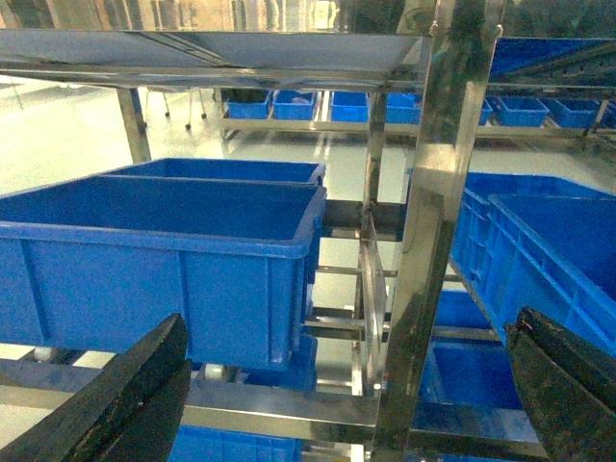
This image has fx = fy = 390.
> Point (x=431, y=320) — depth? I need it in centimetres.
approximately 33.8 centimetres
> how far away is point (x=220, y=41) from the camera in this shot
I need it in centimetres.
approximately 32.9 centimetres
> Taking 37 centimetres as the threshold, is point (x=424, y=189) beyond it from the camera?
no
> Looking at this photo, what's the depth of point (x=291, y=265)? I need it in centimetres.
approximately 42.4 centimetres
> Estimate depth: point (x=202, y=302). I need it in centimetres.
approximately 45.3 centimetres
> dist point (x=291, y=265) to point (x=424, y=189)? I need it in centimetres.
approximately 19.1 centimetres
